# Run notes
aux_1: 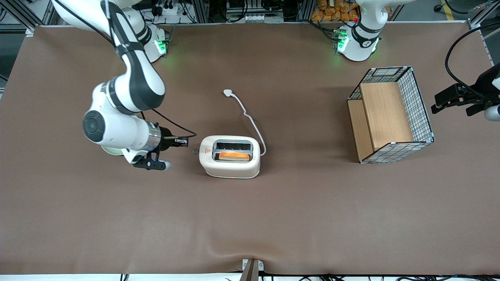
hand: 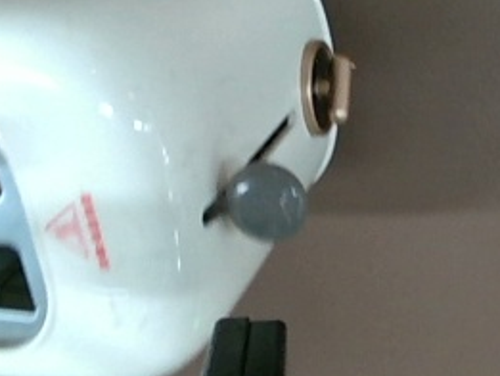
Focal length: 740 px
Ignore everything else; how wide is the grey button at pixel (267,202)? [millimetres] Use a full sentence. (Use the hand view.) A gripper closing on the grey button at pixel (267,202) needs an opening of about 23 millimeters.
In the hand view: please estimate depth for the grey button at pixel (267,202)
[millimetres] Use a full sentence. In camera coordinates, the grey button at pixel (267,202) has a depth of 206 millimeters.
